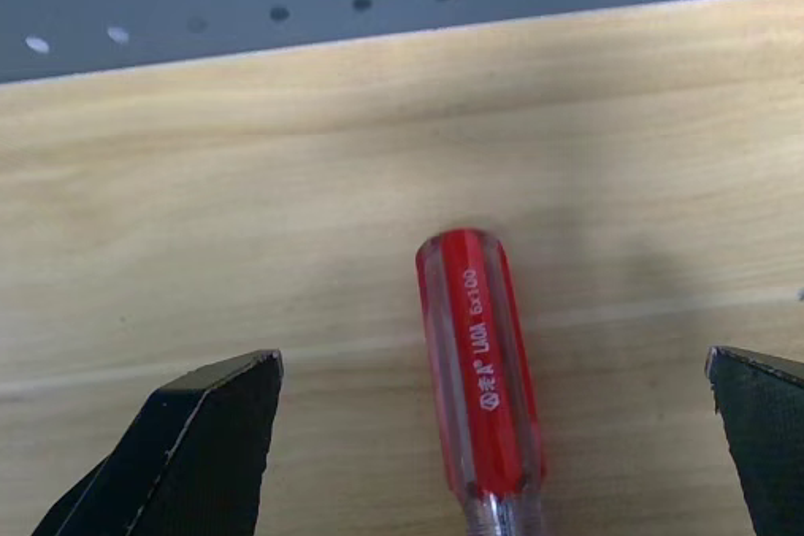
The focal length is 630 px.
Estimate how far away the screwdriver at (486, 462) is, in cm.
13.2
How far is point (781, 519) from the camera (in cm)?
8.2
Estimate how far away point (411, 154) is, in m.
0.171
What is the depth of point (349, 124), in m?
0.176
